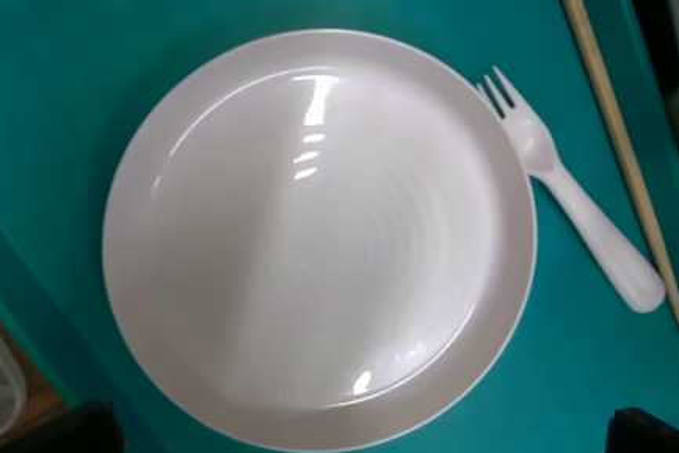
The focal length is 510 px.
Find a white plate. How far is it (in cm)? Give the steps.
Location: (320, 246)
Endpoints: (124, 338), (509, 146)
Size in the image = sqrt((509 - 124)^2 + (338 - 146)^2) = 430 px
Physical size: about 18.4 cm
Distance from the camera = focal length * physical size / size in the image = 510 * 18.4 / 430 = 21.8 cm
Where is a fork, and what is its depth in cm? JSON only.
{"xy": [631, 273], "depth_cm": 26.3}
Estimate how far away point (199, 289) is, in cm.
22.7
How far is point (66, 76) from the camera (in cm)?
20.4
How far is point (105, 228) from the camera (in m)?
0.198
